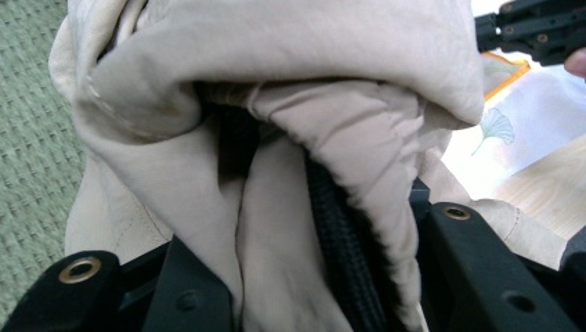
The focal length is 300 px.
Query: The surface at (134, 173) is how far from the camera?
Result: 2.4 inches
Query: Give the depth of the surface at (36, 15) relative to the camera.
Result: 12.0 inches
Query: I'm trying to figure out if the surface at (348, 217) or the surface at (29, 230) is closer to the camera. Which?
Result: The surface at (348, 217)
